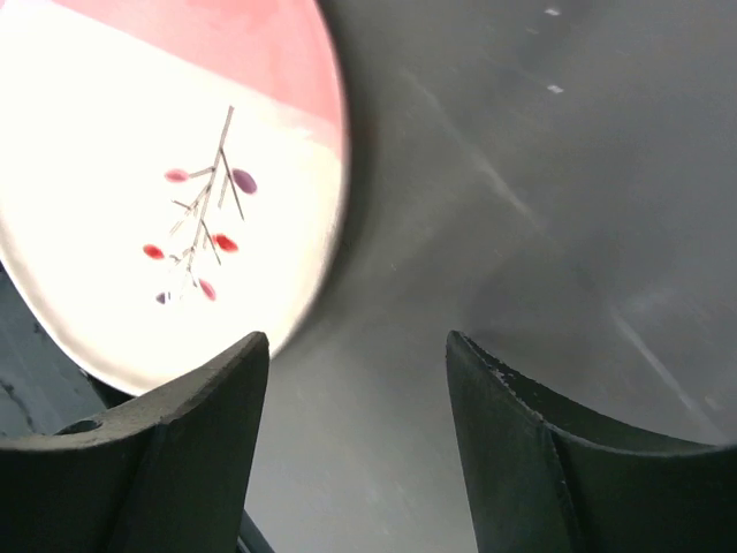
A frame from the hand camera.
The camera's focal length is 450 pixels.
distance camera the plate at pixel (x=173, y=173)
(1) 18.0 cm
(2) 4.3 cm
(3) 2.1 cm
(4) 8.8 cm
1
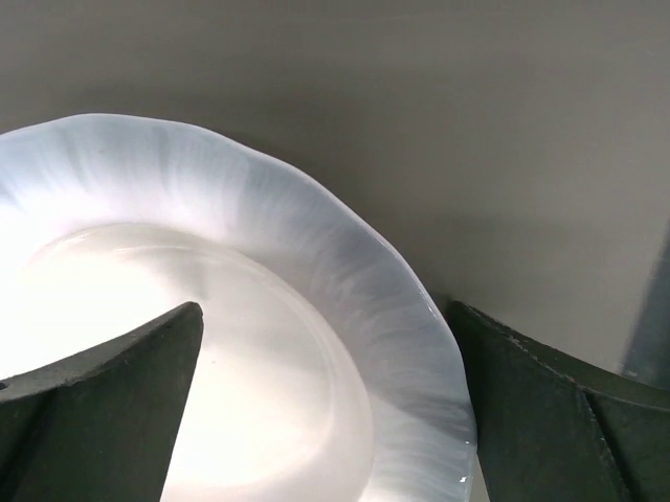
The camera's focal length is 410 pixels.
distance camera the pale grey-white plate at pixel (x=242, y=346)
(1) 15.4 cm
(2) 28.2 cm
1
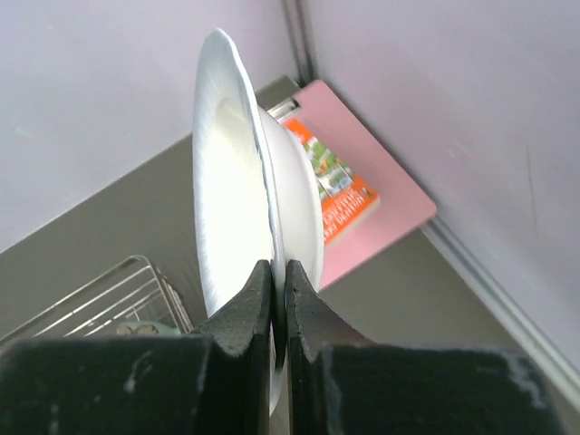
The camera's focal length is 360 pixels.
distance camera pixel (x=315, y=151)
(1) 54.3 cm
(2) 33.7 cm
1
